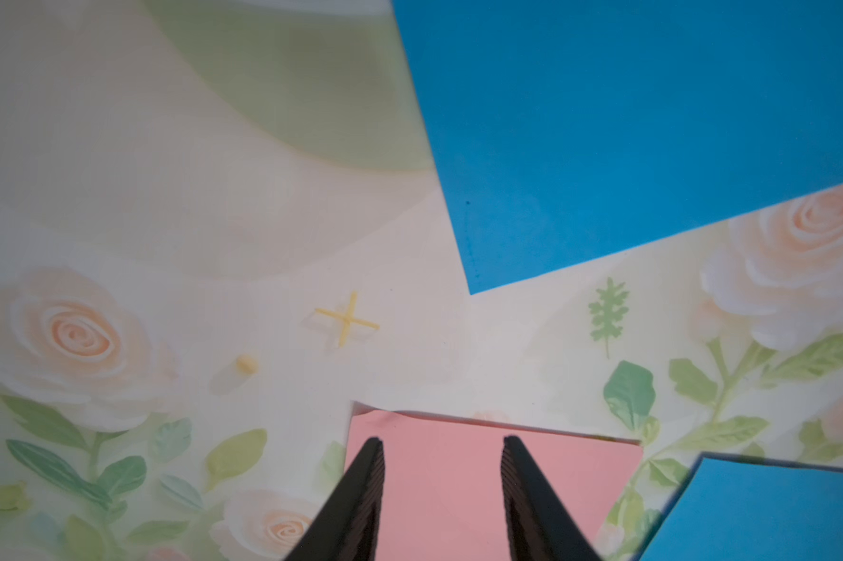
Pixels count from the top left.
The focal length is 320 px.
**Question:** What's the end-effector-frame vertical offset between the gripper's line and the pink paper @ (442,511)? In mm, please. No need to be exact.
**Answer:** down: 151 millimeters

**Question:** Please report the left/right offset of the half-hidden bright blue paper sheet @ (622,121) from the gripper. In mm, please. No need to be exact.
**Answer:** right: 73 millimeters

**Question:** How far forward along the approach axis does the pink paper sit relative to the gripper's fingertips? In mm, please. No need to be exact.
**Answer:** ~67 millimeters

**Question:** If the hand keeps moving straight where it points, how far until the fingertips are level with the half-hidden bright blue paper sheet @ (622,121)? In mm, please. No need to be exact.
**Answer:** ~84 millimeters

